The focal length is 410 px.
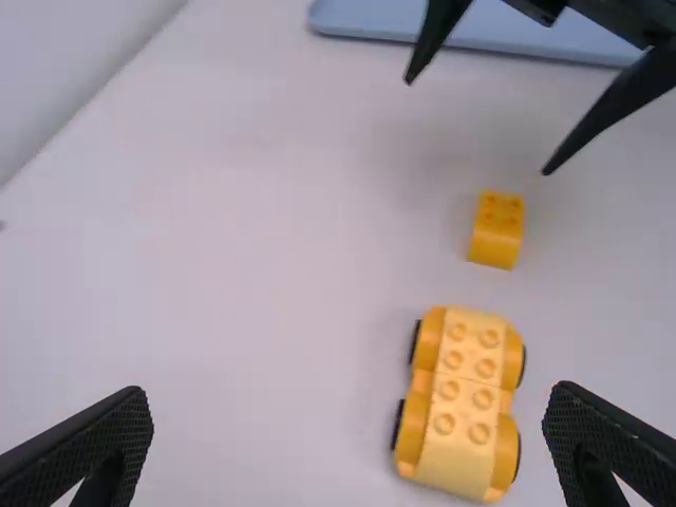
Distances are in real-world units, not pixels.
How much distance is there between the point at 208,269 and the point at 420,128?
22.0 centimetres

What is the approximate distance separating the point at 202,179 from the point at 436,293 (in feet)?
0.70

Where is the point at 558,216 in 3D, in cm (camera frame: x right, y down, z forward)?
(15.7, -3.1, 30.5)

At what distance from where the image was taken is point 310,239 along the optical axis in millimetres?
303

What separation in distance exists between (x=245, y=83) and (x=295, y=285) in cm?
25.1

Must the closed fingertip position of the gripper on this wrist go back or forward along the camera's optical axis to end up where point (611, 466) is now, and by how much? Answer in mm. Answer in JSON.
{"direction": "back", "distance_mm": 22}

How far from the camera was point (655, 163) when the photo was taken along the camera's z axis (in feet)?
1.09

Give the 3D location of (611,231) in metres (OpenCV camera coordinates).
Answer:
(0.190, -0.019, 0.294)

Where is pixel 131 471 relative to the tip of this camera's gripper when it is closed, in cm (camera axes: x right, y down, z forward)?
(-4.6, 1.1, -0.8)

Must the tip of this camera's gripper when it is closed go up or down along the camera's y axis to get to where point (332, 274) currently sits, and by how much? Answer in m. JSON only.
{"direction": "up", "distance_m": 0.023}

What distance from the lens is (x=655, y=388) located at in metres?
0.23

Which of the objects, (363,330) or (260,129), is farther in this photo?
(260,129)

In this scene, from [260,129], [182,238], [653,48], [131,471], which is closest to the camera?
[131,471]

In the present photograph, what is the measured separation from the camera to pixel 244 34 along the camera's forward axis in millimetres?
477

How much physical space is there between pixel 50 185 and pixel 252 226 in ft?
0.63

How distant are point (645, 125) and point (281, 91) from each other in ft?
1.10

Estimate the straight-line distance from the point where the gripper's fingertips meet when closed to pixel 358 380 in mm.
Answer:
152

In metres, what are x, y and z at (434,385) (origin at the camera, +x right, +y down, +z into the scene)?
(0.043, 0.062, 0.201)

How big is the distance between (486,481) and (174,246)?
250 millimetres

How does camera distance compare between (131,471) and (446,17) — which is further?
(446,17)

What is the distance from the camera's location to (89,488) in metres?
0.08

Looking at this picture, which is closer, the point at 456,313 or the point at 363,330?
the point at 456,313

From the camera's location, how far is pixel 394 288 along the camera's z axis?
276 mm

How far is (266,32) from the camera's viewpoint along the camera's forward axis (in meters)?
0.48

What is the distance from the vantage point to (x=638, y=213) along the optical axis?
0.30 meters

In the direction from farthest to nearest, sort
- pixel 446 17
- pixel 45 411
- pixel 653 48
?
pixel 45 411
pixel 446 17
pixel 653 48

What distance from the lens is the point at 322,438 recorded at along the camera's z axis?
22.5cm
